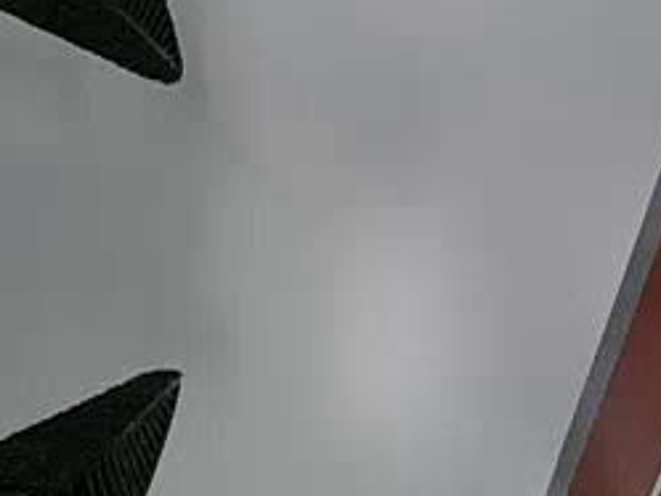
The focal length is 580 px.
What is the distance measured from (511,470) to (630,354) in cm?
201.1

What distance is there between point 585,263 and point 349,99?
218 millimetres

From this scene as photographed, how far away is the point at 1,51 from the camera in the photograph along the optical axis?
25.0 centimetres

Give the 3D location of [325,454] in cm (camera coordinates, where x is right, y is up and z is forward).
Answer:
(-0.2, -13.2, 37.4)

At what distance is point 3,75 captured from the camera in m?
0.26

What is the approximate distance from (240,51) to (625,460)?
294.2 centimetres

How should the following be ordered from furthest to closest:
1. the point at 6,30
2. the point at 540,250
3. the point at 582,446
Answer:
the point at 582,446 → the point at 540,250 → the point at 6,30

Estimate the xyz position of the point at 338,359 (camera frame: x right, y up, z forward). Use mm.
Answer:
(6, -66, 345)

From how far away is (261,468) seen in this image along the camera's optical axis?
0.37 metres

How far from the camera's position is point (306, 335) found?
0.33 m

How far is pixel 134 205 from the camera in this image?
29.0cm

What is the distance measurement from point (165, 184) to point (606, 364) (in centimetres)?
219.3

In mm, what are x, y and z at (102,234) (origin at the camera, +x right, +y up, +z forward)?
(-108, 7, 292)

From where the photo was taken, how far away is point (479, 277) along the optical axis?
1.167ft

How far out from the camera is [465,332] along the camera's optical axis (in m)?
0.37

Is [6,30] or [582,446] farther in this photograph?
[582,446]

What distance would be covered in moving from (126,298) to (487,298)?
0.21 metres

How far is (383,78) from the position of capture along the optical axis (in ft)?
0.93

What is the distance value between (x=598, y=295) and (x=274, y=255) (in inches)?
9.92

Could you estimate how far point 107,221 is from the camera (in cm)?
29.1

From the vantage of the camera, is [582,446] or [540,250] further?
[582,446]

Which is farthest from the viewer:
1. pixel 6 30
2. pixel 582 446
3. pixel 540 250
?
pixel 582 446
